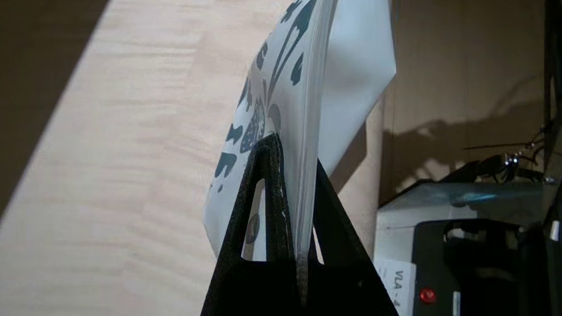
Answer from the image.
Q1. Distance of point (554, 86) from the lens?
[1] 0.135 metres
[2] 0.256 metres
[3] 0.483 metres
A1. [3] 0.483 metres

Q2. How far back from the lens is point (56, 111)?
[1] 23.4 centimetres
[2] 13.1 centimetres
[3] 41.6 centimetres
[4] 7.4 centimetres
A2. [1] 23.4 centimetres

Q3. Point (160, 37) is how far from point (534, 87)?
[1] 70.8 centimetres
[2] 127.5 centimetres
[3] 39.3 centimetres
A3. [2] 127.5 centimetres

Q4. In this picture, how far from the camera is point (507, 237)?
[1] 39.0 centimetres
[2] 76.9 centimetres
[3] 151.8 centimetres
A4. [2] 76.9 centimetres

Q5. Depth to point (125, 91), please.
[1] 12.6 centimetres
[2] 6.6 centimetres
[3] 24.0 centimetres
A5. [3] 24.0 centimetres

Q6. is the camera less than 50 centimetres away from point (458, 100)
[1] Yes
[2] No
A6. [2] No

